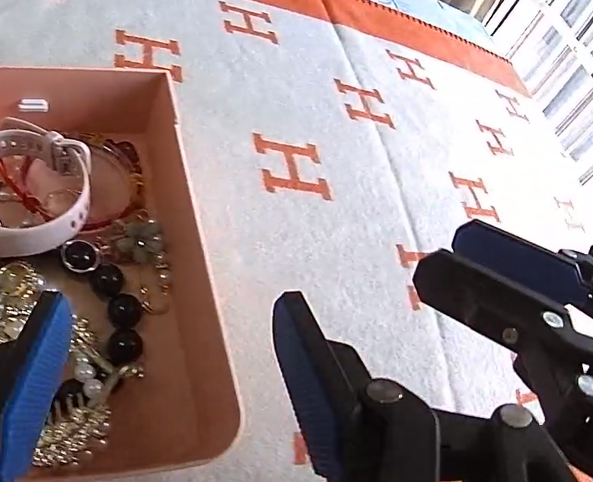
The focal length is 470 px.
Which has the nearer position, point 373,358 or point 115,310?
point 115,310

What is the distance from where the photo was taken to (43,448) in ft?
0.431

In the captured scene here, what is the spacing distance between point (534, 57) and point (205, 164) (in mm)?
948

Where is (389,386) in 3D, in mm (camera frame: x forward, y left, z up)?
(88, -19, -29)

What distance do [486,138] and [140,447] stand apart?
1.335 feet

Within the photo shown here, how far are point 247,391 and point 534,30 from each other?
40.47 inches

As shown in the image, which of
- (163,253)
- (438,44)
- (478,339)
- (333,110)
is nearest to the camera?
(163,253)

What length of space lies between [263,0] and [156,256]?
0.282 m

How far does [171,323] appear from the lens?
0.658ft

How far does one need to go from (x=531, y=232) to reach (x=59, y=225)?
1.258 feet

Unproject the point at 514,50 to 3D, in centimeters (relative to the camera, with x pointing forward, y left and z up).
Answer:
(93.9, -53.3, 40.2)

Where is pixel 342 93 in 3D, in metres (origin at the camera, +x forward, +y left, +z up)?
(0.356, -0.039, 0.114)

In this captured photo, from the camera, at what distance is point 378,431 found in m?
0.081

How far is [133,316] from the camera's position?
18.7cm

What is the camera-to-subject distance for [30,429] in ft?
0.250

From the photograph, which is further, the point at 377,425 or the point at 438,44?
the point at 438,44

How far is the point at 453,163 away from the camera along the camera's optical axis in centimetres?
37.9

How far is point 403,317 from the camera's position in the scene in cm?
27.1

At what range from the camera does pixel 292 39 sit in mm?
366

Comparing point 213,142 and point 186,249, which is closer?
point 186,249

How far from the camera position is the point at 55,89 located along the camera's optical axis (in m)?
0.192

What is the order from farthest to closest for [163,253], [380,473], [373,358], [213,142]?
[213,142]
[373,358]
[163,253]
[380,473]

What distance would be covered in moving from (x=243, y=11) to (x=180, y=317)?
277 mm
